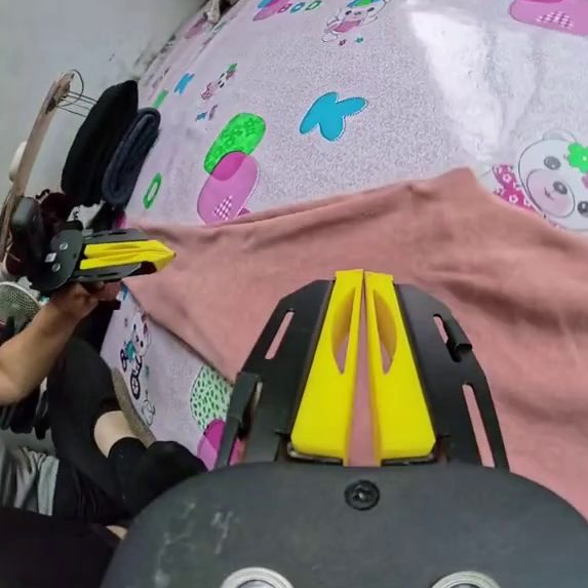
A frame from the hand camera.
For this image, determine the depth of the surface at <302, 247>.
32.2 cm
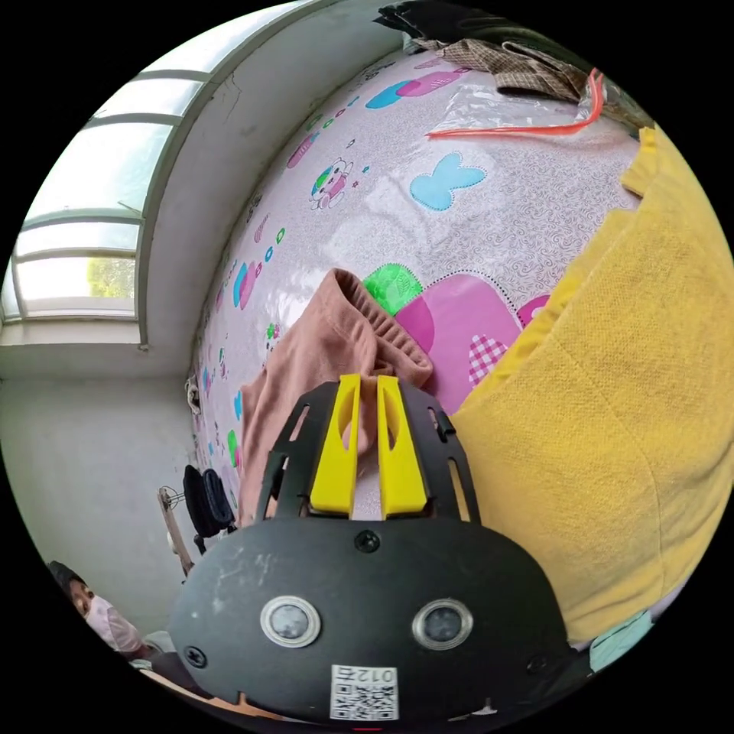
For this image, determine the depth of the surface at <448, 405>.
17.5 cm
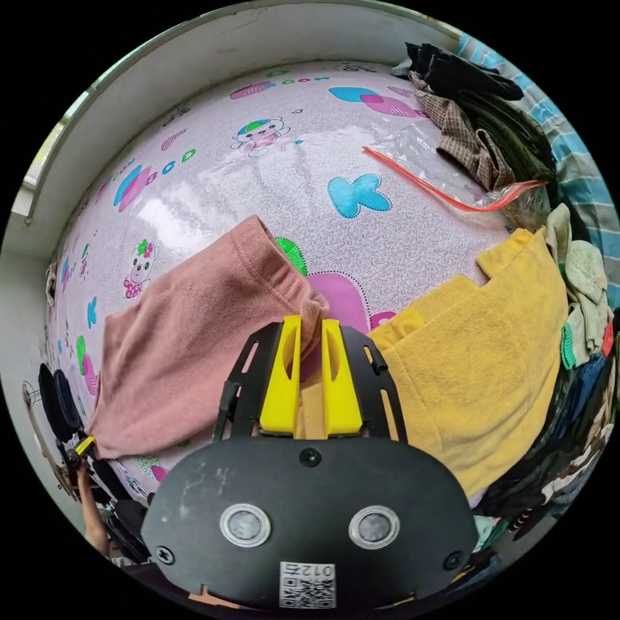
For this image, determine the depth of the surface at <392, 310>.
19.7 cm
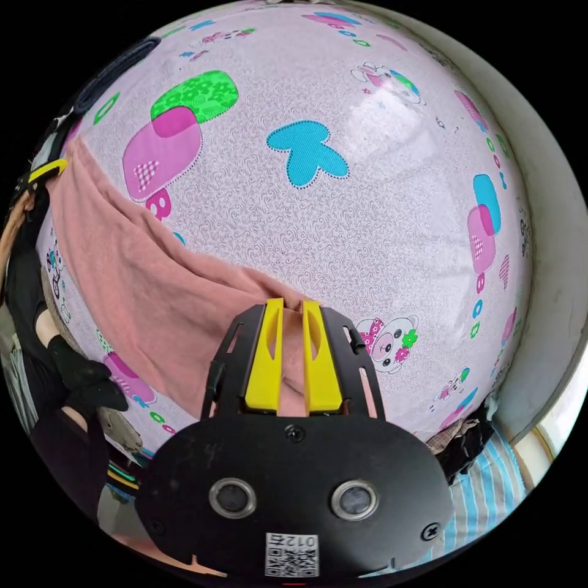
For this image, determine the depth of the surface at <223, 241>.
18.9 cm
